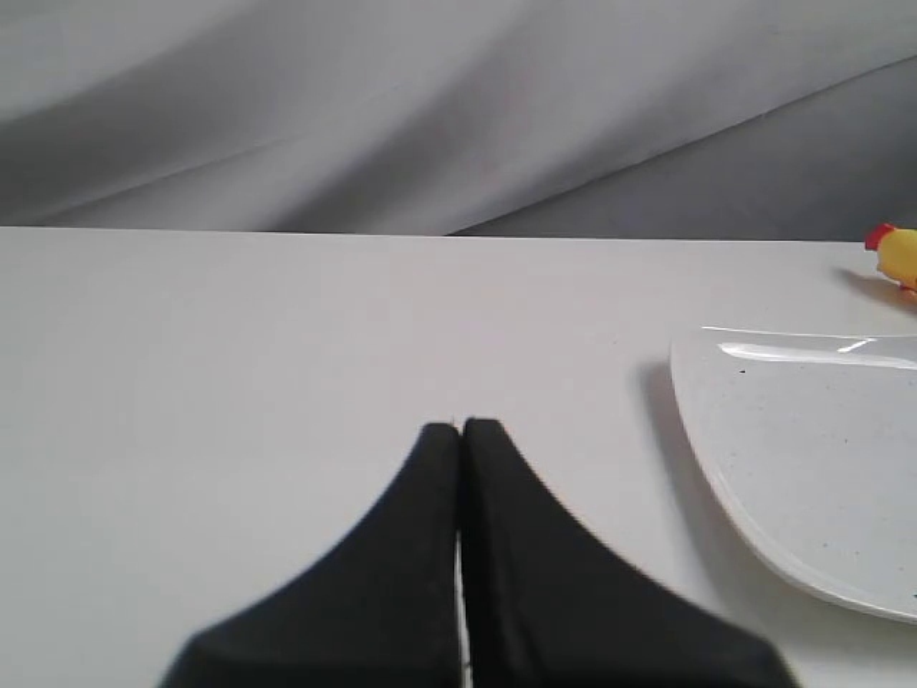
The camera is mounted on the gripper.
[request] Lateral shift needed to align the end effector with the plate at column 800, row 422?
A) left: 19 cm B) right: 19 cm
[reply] B) right: 19 cm
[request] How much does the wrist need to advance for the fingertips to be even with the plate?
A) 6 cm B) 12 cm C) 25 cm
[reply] C) 25 cm
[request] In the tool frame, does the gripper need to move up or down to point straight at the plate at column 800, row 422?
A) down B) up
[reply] A) down
